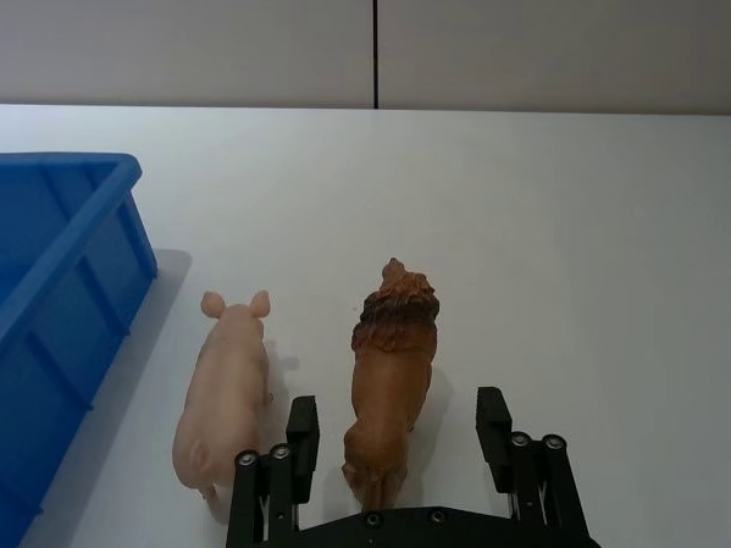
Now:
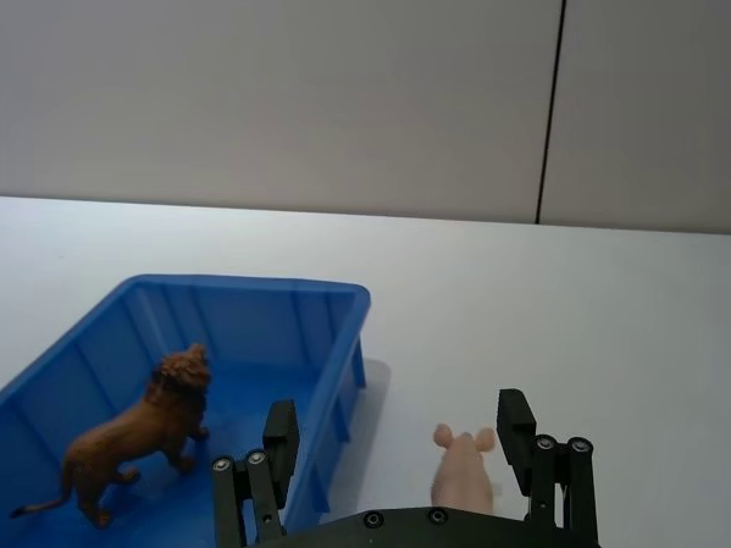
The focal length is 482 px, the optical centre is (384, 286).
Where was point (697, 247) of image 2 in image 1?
[528, 125]
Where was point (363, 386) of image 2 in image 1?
[154, 276]
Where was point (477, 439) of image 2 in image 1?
[252, 304]
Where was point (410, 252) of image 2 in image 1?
[231, 140]
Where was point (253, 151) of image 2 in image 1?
[27, 24]
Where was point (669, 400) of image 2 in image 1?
[483, 264]
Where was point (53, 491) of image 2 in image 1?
out of view
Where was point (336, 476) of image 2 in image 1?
[109, 374]
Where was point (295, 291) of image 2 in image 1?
[44, 165]
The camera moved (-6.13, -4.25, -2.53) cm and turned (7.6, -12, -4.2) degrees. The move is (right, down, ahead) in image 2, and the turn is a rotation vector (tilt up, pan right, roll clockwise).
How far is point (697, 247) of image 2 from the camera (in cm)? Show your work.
Same point in image 1: (528, 125)
Lens distortion: small
Corrected for the turn = (528, 125) rotated by (-7.6, 12, 4.2) degrees = (650, 198)
Parallax in y = 198 - 247 = -49 px
Pixels from centre = 198 - 286 = -88 px
Depth = (focal length * move down - pixels from centre * move ahead) / parallax = (482 * (-4.25) - (-88) * (-2.53)) / (-49) = (-2048.5 - 222.64) / (-49) = -2271.14 / (-49) = 46.3 cm
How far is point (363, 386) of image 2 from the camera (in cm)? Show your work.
Same point in image 1: (154, 276)
Lens distortion: small
Corrected for the turn = (154, 276) rotated by (-7.6, 12, 4.2) degrees = (267, 327)
Parallax in x = 267 - 363 = -96 px
Pixels from centre = 267 - 384 = -117 px
Depth = (focal length * move right - pixels from centre * move ahead) / parallax = (482 * (-6.13) - (-117) * (-2.53)) / (-96) = (-2954.66 - 296.01) / (-96) = -3250.67 / (-96) = 33.9 cm
